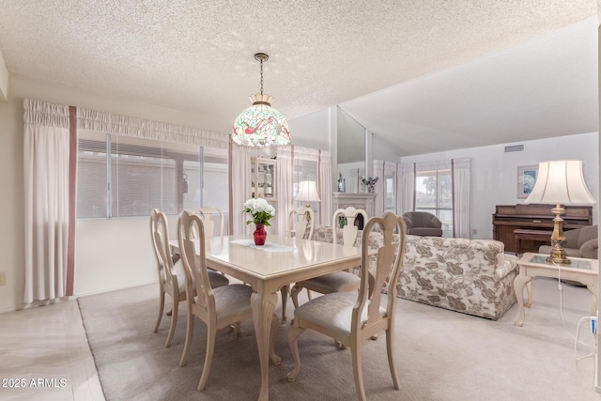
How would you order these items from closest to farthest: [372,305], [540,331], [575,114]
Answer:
[372,305], [540,331], [575,114]

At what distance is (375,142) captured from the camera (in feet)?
24.3

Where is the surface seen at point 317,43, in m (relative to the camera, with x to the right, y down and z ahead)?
(0.15, -1.33, 2.46)

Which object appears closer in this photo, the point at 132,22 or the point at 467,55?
the point at 132,22

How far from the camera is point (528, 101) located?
16.0 ft

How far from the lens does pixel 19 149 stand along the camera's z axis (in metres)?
2.97

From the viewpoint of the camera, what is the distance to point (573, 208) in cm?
516

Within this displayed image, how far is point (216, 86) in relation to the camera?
131 inches

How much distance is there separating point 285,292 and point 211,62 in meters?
2.29

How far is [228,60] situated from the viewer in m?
2.71

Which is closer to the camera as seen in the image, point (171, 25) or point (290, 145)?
point (171, 25)

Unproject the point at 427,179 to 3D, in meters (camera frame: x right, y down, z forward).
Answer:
(3.36, -0.55, 7.64)

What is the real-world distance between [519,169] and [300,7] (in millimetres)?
6351

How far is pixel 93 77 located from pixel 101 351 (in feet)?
8.74

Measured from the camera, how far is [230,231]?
445 cm

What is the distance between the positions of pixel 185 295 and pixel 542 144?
7.21 m

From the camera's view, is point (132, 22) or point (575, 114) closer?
point (132, 22)

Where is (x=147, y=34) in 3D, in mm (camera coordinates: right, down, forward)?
(-1203, -1311, 2279)

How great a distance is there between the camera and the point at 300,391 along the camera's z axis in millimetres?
1661

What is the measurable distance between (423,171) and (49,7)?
7.57 m

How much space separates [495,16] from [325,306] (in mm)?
2379

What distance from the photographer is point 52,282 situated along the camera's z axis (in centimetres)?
306

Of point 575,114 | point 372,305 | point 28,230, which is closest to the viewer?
point 372,305
